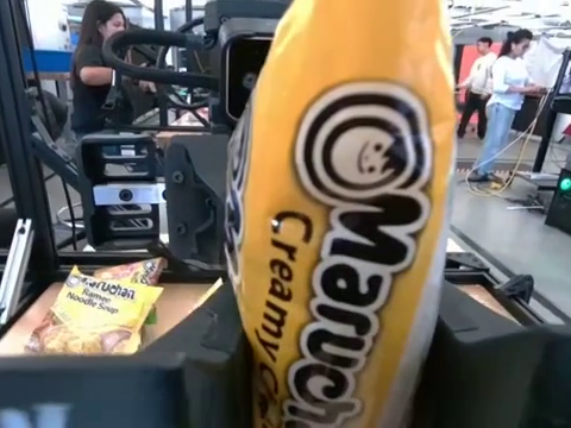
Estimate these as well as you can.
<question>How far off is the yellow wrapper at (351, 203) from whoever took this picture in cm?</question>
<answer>Approximately 5.6 cm</answer>
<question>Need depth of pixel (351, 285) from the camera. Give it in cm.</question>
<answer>Approximately 6.0 cm</answer>
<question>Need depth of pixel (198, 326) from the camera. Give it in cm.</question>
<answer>Approximately 6.6 cm</answer>
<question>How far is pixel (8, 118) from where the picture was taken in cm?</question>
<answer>Approximately 50.6 cm</answer>
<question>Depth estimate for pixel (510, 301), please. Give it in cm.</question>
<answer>Approximately 57.2 cm</answer>
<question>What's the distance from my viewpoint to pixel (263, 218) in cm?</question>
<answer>Approximately 6.0 cm</answer>
